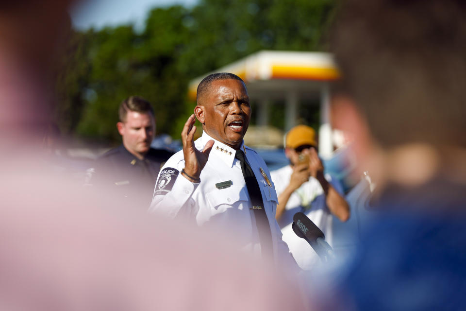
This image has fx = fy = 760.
Query: Looking at the black microphone near column 312, row 236, how wide is it in m?
Result: It's about 0.05 meters across.
Query: Which of the black microphone near column 312, row 236 and the yellow baseball cap near column 300, row 136 is at the greater distance from the camera?
Result: That's the yellow baseball cap.
Query: Who's closer to the camera, the black tie near column 257, row 206 or the person wearing yellow cap near column 306, row 193?
Result: The black tie, I think.
